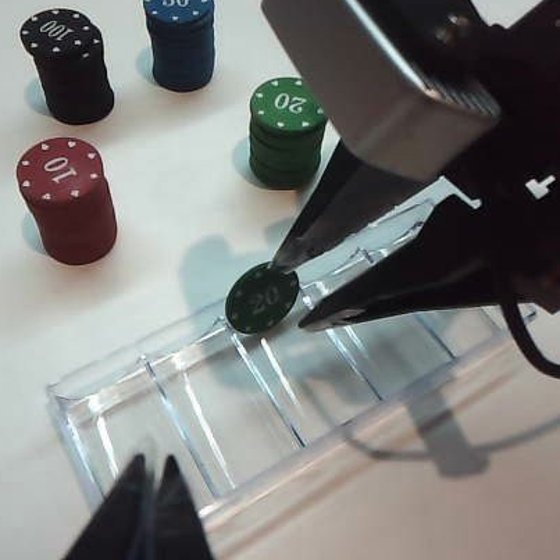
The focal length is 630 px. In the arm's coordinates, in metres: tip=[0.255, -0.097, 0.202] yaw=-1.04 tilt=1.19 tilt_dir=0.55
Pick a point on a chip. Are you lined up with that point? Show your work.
Chip: pixel (263, 299)
Spot straight below the gripper: below the picture
Error right in the picture ≈ 0.025 m
Error up in the picture ≈ 0.126 m
Picture right, in the arm's axes = (cos(yaw), sin(yaw)) = (cos(-1.04), sin(-1.04)) = (0.506, -0.862)
Picture up, in the arm's axes = (-sin(yaw), cos(yaw)) = (0.862, 0.506)
Move = error right × picture right + error up × picture up = 0.025 × (0.506, -0.862) + 0.126 × (0.862, 0.506) = (0.121, 0.042) m
Target = tip + move = (0.255, -0.097) + (0.121, 0.042) = (0.376, -0.055) m
Length of the move = √(0.121² + 0.042²) = 0.128 m
Lined up (within 0.02 m)? 0.128 ≥ 0.02, so no
